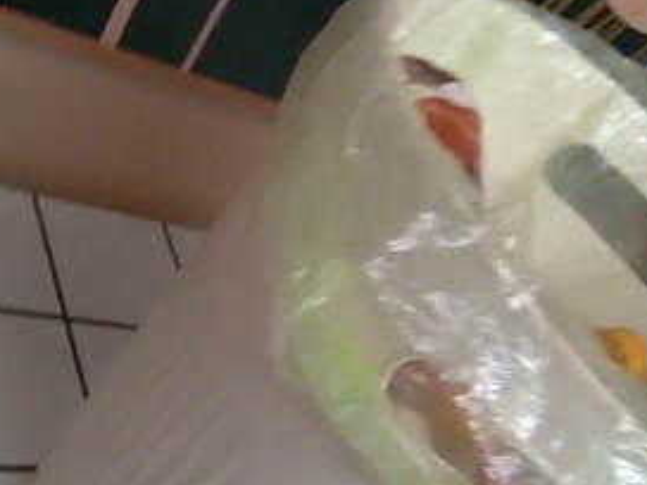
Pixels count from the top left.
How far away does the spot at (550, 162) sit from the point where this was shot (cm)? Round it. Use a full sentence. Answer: The distance from the camera to the spot at (550, 162) is 45 cm.
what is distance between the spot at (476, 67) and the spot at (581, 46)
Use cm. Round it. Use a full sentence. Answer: The segment joining the spot at (476, 67) and the spot at (581, 46) has a length of 5 cm.
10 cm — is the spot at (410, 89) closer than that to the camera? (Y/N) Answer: N
